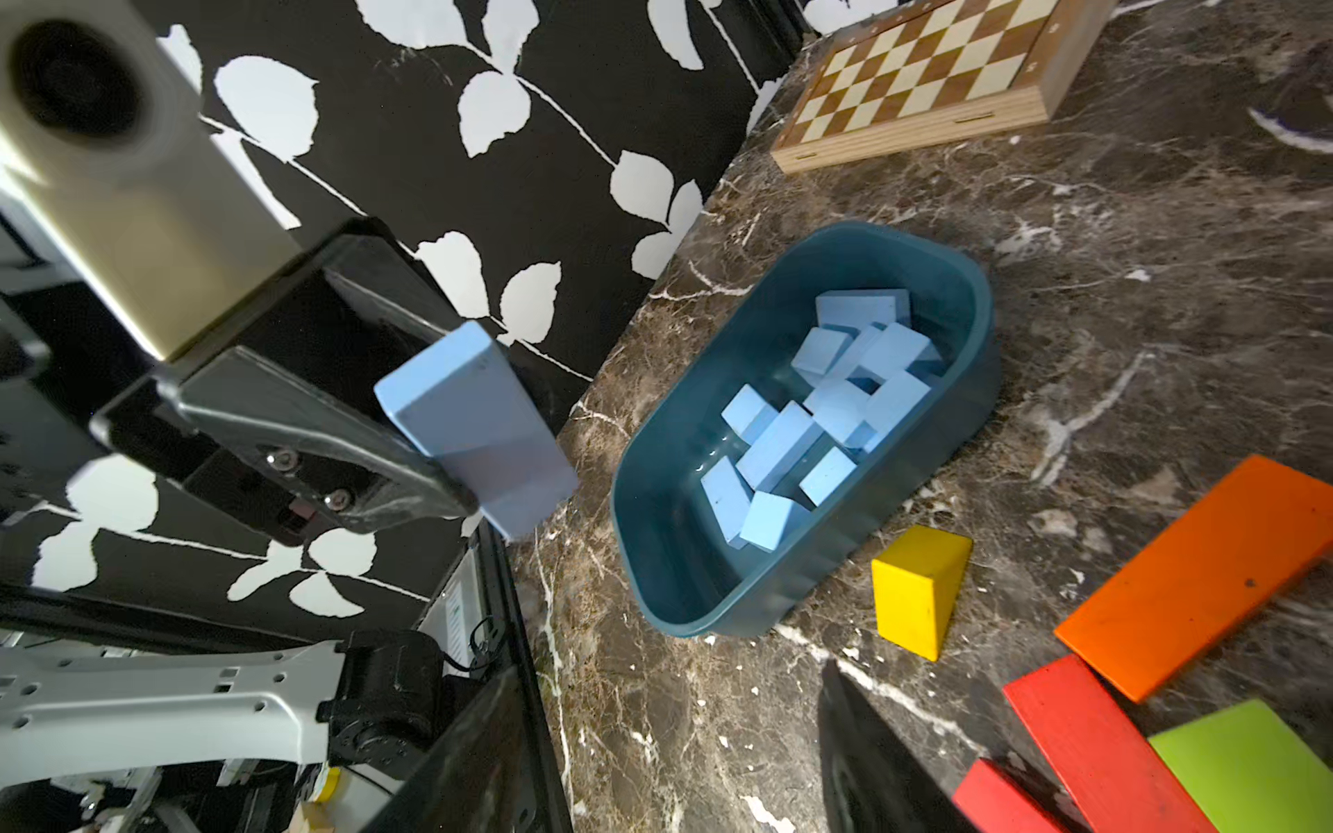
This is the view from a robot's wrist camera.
Placing ten identical items end to end, which would make the shorter row: ten of the dark teal tray located at x=705, y=585 or the long blue block located at x=455, y=400? the long blue block
Suppose a half-photo thumbnail must include the long blue block located at x=455, y=400. Which half, right or left, should it show? left
For a close-range photo scan at the same distance, which of the long blue block located at x=455, y=400 or the dark teal tray located at x=705, y=585 would take more shots to cover completely? the dark teal tray
